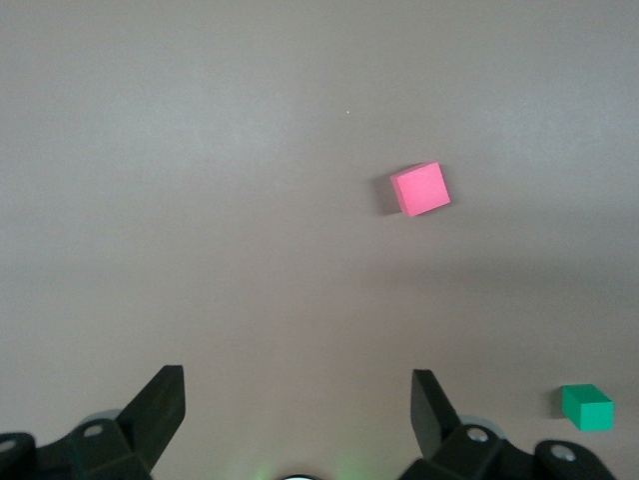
Q: How far forward of the tool tip is the pink cube, along the tool axis? (Unit: millimetres)
A: 379 millimeters
Q: How far above or below the gripper's pointing line does the pink cube sit in the in-hand camera? (Unit: millimetres)
A: up 107 millimeters
Q: Give me the side offset to the pink cube, measured from the fingertips. (Unit: millimetres)
A: right 145 millimeters
